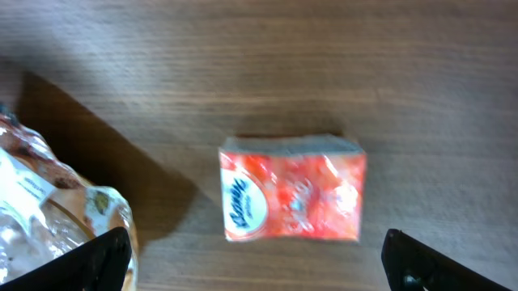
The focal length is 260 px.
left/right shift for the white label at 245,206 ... 6 millimetres left
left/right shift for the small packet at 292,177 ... 17 millimetres right
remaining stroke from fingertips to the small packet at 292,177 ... 37 millimetres
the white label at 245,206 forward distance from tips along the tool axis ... 37 millimetres
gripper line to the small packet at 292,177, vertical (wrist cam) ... 4 millimetres up
